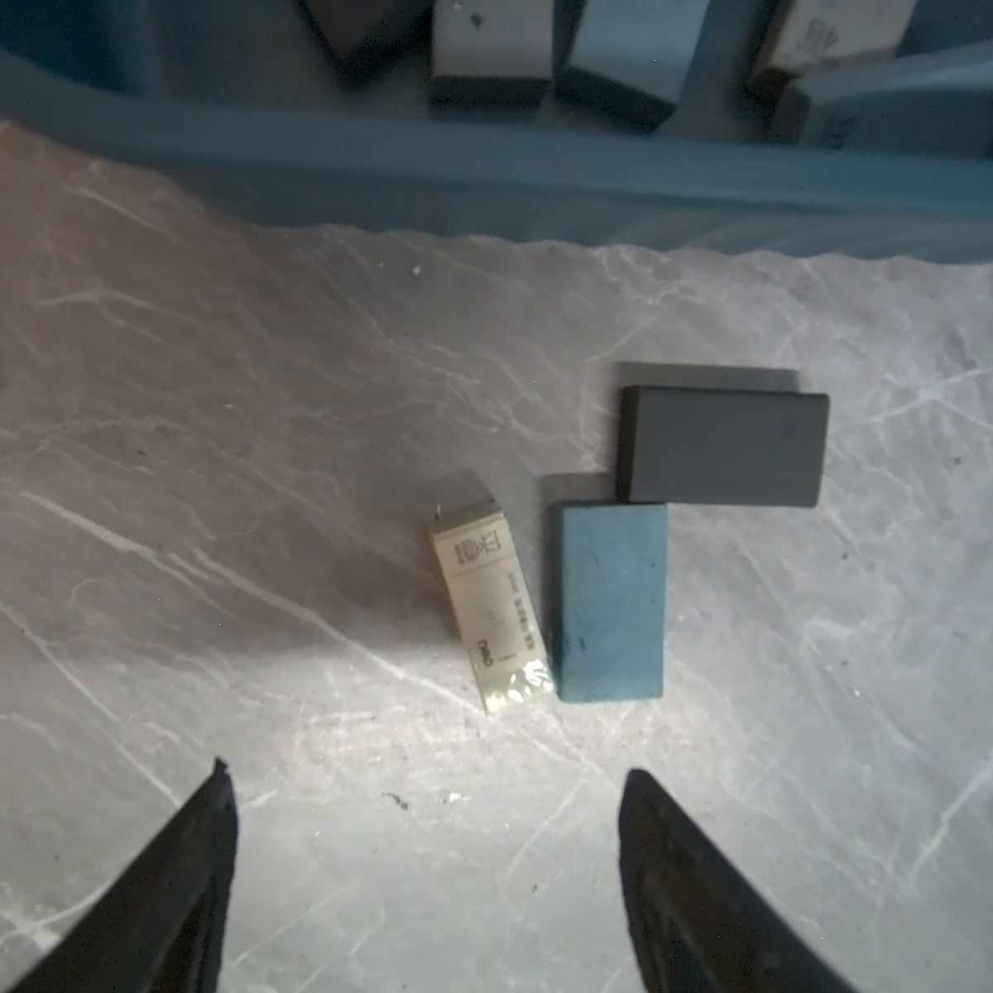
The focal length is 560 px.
Right or left: which way to slide the gripper toward the blue eraser at x=607, y=535? Tell me briefly. -> Right, I think.
you're the gripper. is the pale eraser at x=475, y=546 less than 30 millimeters from your fingertips? -> no
What planar nudge makes the fingers point straight at the dark grey eraser at x=712, y=446? Tell me briefly. -> About 63 millimeters right and 39 millimeters up.
How far is the blue eraser at x=607, y=535 from where the picture was taken? Tell me briefly. -> I'd say 126 millimeters.
